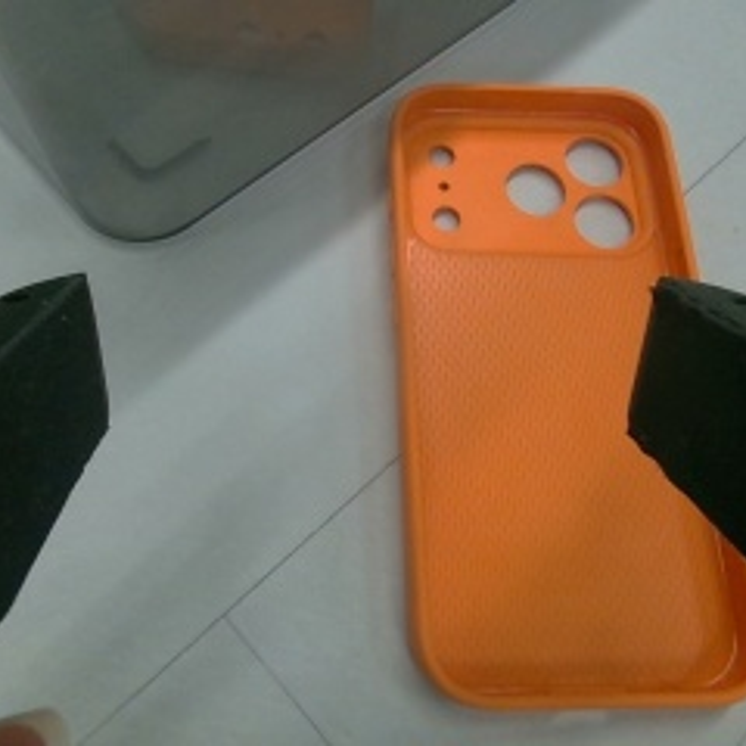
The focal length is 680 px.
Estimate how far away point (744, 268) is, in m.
0.183
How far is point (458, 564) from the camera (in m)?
0.150
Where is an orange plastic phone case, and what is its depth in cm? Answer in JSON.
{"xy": [592, 607], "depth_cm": 14.9}
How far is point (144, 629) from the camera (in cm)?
14.5
